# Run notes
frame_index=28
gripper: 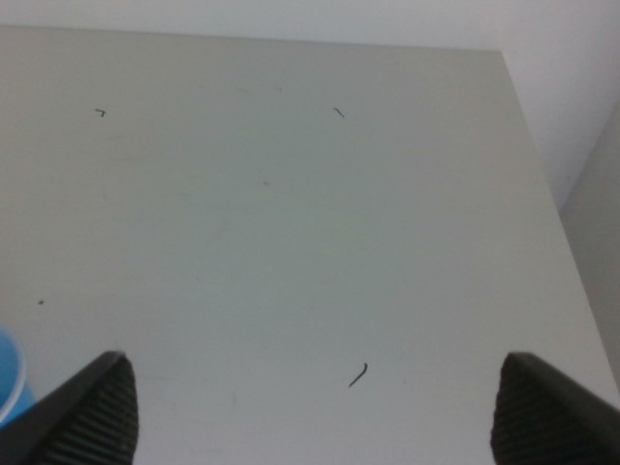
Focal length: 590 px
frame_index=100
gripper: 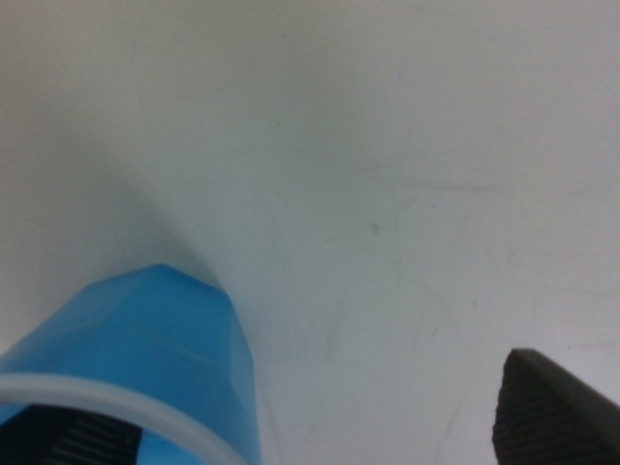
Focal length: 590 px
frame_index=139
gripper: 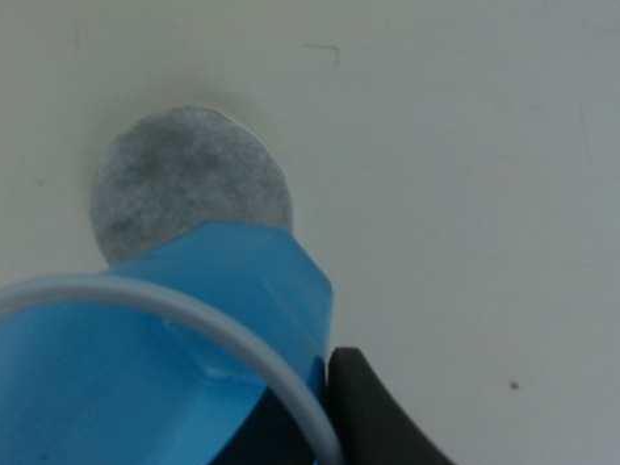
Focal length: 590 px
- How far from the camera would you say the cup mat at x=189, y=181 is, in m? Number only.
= 0.243
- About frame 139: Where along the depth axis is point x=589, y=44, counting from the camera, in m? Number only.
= 0.232
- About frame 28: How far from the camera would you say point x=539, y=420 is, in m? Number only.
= 0.101
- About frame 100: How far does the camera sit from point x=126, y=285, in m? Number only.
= 0.150
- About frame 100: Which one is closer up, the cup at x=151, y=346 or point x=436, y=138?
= cup at x=151, y=346
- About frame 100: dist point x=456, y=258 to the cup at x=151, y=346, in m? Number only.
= 0.081
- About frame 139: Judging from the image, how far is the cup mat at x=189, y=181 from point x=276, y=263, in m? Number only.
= 0.049
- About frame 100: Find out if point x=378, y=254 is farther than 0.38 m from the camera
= no
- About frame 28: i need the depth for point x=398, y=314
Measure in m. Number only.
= 0.397
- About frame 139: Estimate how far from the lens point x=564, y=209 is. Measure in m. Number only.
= 0.240
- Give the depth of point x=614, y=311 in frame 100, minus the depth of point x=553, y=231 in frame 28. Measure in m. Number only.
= -0.290
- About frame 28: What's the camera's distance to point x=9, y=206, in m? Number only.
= 0.429
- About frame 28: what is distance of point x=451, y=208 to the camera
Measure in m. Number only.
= 0.462
